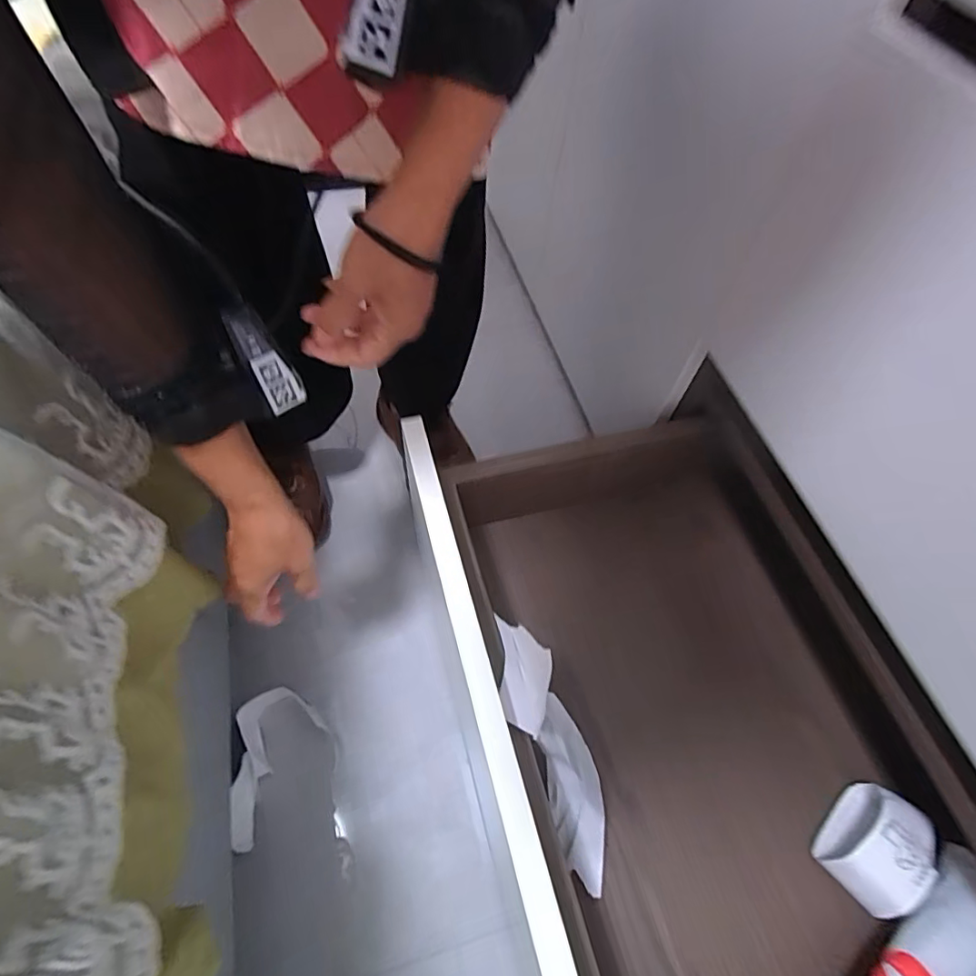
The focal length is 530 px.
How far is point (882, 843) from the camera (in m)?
0.394
